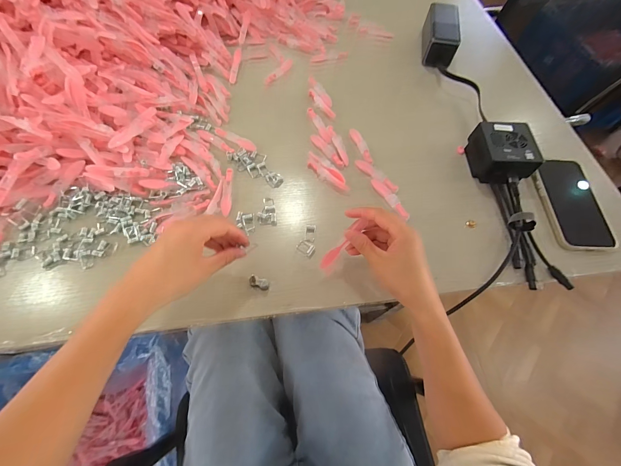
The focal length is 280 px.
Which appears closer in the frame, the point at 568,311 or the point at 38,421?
the point at 38,421

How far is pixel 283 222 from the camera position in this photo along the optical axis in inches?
15.27

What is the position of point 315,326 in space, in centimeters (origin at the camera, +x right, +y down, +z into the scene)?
(0.7, 12.7, 38.1)

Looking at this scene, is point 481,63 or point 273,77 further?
point 481,63

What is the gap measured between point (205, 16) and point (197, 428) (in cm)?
68.6

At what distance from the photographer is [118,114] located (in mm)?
423

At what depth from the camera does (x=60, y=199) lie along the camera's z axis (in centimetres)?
38.3

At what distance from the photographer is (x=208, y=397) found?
368 millimetres

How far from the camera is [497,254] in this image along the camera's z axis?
369 mm

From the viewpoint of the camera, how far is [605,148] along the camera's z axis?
1430 millimetres

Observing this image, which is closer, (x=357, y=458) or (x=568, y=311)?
(x=357, y=458)

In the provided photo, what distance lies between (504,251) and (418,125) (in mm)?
256

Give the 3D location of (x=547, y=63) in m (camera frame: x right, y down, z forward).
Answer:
(1.054, -0.751, 1.250)

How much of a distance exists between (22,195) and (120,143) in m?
0.143

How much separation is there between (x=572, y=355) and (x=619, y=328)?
0.714 feet

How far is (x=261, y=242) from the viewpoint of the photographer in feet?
1.235

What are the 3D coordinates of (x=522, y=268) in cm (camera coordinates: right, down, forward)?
(27.1, 4.5, 35.9)

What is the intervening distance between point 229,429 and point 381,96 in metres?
0.590

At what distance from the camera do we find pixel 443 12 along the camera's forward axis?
532mm

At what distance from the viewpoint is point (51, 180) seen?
39.1 centimetres

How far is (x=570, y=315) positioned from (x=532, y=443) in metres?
0.494

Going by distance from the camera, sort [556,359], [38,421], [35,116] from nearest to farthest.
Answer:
[38,421]
[35,116]
[556,359]

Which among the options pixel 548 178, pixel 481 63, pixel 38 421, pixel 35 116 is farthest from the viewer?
pixel 481 63
